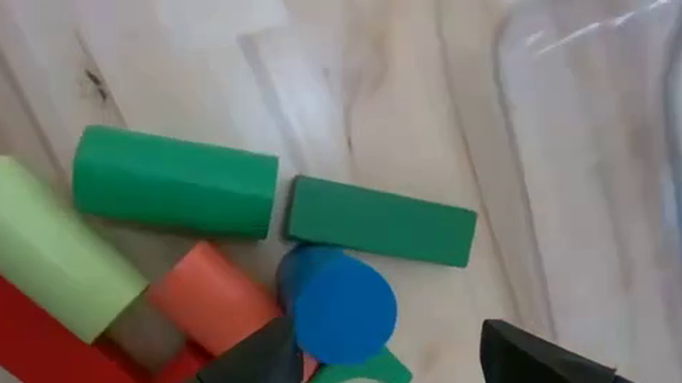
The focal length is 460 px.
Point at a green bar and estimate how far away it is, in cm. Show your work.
Pixel: (380, 220)
Opposite edges: (288, 206), (472, 238)
Span in the image = √((472 - 288)² + (238 - 206)²) = 187 px
Real span ≈ 7.5 cm
Distance = focal length · real span / span in the image = 460 · 7.5 / 187 = 18.4 cm
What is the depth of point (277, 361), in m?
0.088
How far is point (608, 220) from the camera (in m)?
0.217
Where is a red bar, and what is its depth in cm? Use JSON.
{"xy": [12, 341], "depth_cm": 15.1}
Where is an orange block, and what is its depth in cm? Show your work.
Pixel: (214, 295)
Opposite edges: (184, 334), (241, 271)
Span in the image = √((241 - 184)² + (334 - 271)²) = 85 px
Real span ≈ 2.9 cm
Distance = focal length · real span / span in the image = 460 · 2.9 / 85 = 15.7 cm
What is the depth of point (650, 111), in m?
0.215
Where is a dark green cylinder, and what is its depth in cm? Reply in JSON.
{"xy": [175, 180], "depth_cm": 14.4}
